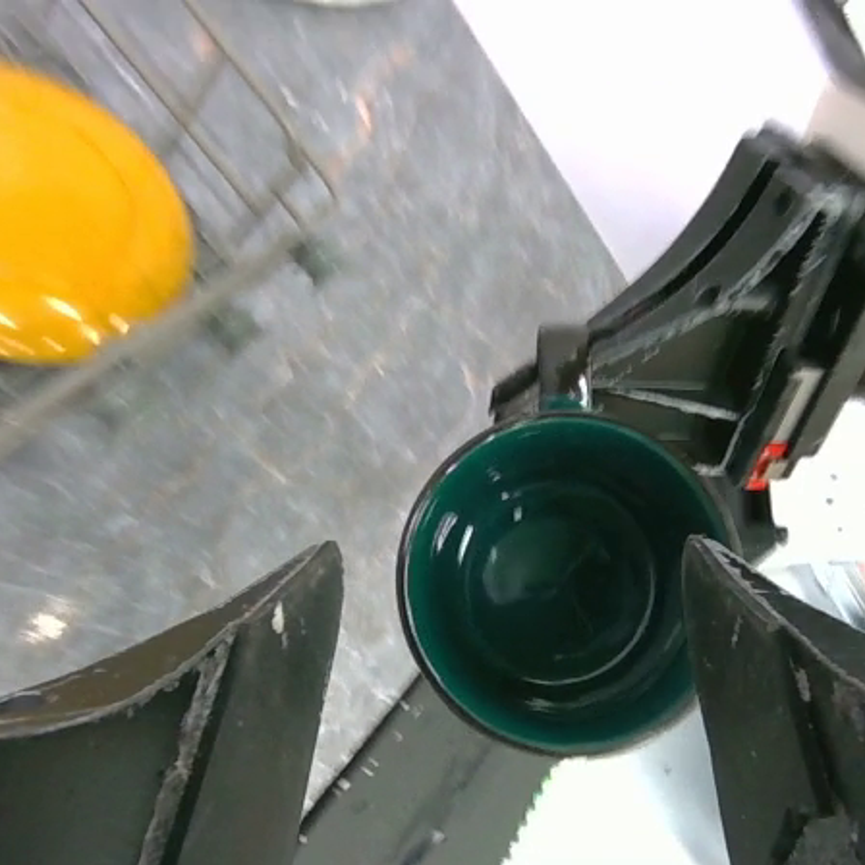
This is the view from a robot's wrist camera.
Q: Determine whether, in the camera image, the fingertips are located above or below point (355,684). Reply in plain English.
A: In the camera image, the fingertips are above point (355,684).
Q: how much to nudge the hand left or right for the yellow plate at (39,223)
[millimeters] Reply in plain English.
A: Laterally, the yellow plate at (39,223) lies away from the gripper tips by 211 millimeters to the left.
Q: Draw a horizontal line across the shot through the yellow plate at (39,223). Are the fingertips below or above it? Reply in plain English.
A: The fingertips appear below the yellow plate at (39,223) in the shot.
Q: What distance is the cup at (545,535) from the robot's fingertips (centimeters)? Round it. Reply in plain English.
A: Distance from the claw tips to the cup at (545,535) is estimated at 8 centimeters.
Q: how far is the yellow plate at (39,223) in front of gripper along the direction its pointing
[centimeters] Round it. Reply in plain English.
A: The forward offset of the yellow plate at (39,223) from the gripper's fingertips along the gripper's axis is 21 centimeters.
